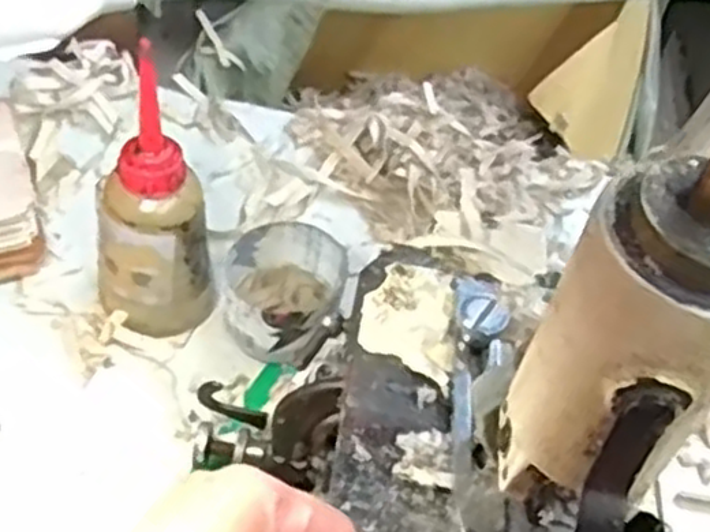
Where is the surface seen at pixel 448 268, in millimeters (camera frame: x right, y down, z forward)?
(42, 1, 418)

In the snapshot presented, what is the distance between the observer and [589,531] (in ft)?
0.81

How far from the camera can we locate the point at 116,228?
476 millimetres

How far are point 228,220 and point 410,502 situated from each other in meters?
0.30

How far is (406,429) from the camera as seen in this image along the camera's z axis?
0.36 metres

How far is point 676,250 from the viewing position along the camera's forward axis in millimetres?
201

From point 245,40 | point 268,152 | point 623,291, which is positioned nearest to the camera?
point 623,291

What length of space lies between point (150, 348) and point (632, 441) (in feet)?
1.15

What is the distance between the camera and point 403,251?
0.42 m

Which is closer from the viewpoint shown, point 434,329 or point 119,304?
point 434,329

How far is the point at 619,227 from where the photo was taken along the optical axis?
21.3 cm

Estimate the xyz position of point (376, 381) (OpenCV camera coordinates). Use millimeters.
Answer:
(9, 47, 371)

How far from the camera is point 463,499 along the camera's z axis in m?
0.33

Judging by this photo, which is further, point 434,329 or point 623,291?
point 434,329

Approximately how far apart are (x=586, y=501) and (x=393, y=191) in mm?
396

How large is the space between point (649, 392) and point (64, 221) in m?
0.44

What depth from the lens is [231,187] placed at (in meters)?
0.62

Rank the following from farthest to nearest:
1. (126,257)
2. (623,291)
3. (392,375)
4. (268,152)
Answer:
(268,152), (126,257), (392,375), (623,291)

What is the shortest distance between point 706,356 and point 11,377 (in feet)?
1.33

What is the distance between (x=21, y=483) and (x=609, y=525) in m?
0.34

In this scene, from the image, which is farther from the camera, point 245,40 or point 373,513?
point 245,40

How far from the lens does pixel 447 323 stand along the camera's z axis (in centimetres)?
39.5

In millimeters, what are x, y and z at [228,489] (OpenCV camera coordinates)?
(-39, 69, 285)
